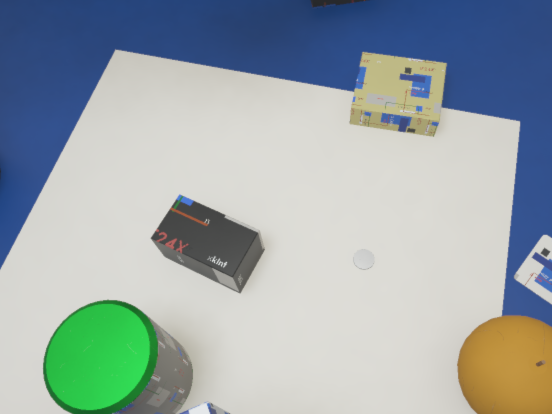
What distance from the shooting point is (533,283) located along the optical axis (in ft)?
1.439

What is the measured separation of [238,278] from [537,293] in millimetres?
255

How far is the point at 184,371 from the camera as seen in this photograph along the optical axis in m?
0.396

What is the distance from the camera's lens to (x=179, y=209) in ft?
1.461

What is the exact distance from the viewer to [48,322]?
0.457 meters

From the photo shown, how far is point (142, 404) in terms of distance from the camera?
1.106 feet

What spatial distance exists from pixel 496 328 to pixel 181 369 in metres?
0.231

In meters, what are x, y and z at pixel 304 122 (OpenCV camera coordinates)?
(0.029, -0.086, 0.531)

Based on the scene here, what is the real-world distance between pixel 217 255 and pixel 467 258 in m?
0.220

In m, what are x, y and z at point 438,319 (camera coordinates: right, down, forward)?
(0.137, 0.095, 0.432)

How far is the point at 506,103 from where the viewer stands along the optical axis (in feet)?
1.719

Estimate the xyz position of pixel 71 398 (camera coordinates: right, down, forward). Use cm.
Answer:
(-12.5, 11.7, 32.0)

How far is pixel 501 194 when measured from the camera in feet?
1.570

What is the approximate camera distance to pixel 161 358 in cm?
33.9

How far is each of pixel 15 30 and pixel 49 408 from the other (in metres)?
0.436

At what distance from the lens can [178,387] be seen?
15.14 inches

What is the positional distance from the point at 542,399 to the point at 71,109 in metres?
0.510
